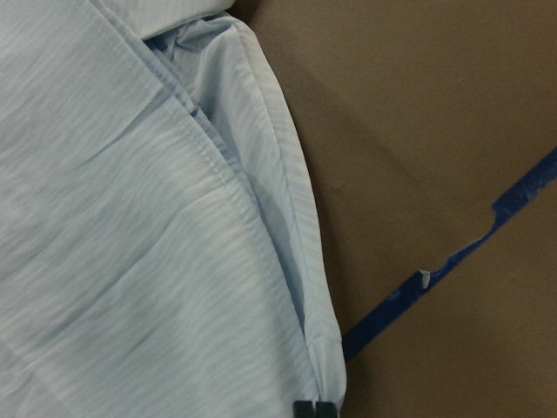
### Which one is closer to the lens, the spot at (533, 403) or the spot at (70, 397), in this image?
the spot at (533, 403)

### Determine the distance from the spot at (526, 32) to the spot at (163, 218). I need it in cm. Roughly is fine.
20 centimetres

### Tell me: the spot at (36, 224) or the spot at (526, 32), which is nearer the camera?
the spot at (526, 32)

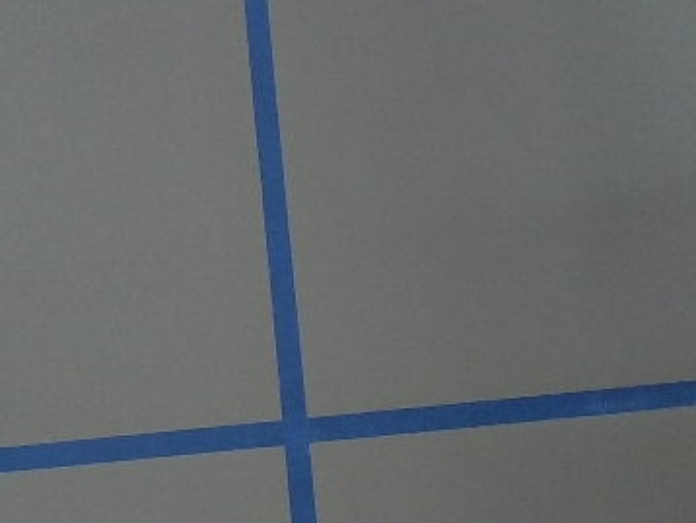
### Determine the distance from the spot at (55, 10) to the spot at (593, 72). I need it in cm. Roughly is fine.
23 centimetres

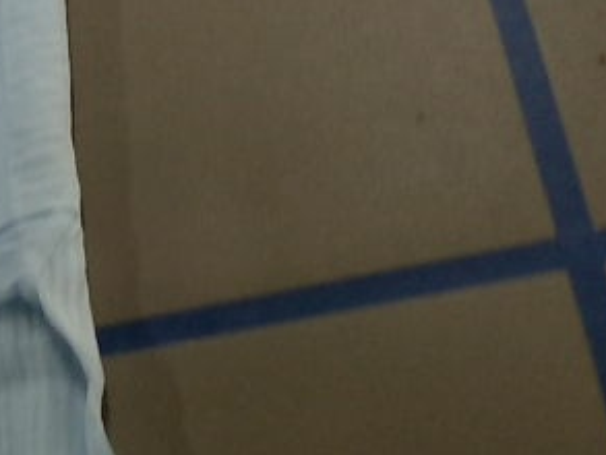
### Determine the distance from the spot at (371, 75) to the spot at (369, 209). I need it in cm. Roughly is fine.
5 centimetres

